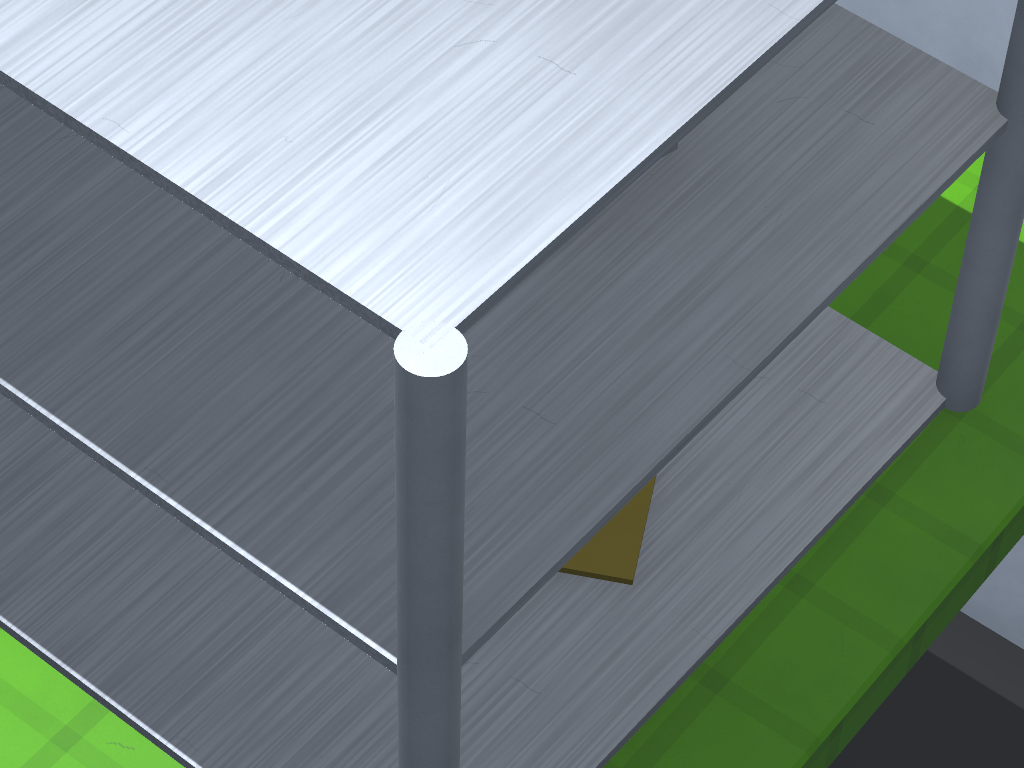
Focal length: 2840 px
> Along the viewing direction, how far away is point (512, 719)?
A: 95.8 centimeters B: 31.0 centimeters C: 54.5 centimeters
A
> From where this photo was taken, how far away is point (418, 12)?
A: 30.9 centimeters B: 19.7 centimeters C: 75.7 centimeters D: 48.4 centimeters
C
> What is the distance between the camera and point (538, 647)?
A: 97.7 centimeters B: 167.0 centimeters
A
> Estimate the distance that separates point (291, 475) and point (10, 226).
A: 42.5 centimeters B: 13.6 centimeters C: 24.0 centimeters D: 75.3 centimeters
B
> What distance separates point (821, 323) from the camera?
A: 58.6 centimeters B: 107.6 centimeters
B
